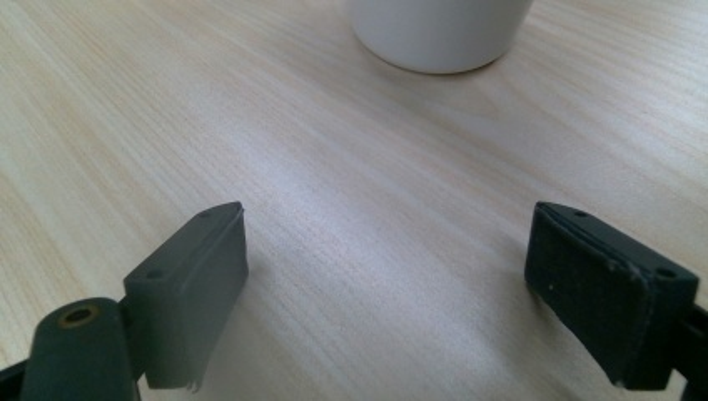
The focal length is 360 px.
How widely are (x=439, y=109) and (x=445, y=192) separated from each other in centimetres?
3.5

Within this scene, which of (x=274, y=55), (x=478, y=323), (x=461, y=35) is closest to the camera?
(x=478, y=323)

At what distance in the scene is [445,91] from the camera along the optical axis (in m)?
0.14

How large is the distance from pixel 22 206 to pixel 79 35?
8.7 centimetres

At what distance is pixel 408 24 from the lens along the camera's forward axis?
0.12 meters

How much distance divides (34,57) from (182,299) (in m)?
0.16

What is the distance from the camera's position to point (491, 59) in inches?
5.43

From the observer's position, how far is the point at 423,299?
0.330 feet

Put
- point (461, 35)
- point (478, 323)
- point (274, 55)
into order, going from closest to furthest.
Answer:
point (478, 323) < point (461, 35) < point (274, 55)

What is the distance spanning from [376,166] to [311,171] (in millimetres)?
22

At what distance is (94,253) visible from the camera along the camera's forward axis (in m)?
0.11

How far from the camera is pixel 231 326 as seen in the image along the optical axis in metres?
0.10

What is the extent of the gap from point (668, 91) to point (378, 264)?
0.429 ft

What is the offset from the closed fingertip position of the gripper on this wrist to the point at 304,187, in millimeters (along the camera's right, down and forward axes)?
(-25, -10, 6)

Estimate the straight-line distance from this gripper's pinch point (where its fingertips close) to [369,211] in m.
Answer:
0.005

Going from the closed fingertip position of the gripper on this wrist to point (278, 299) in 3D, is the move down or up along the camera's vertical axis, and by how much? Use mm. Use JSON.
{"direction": "down", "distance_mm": 21}

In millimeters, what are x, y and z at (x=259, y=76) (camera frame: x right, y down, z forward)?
(-37, -49, 143)

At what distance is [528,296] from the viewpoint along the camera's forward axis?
101 mm

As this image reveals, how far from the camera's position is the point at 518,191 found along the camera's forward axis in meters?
0.12

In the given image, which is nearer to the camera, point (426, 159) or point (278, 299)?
point (278, 299)

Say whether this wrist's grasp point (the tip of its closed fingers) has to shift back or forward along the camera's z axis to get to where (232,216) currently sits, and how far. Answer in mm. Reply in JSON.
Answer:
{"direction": "back", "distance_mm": 30}

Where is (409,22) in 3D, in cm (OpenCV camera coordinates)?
(1.9, -5.9, 12.1)

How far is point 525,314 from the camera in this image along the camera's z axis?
9.8cm

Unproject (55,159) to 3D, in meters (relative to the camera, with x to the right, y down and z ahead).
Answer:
(-0.103, -0.014, 0.124)

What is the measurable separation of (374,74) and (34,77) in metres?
0.14

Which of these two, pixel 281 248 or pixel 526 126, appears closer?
pixel 281 248

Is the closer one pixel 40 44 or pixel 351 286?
pixel 351 286
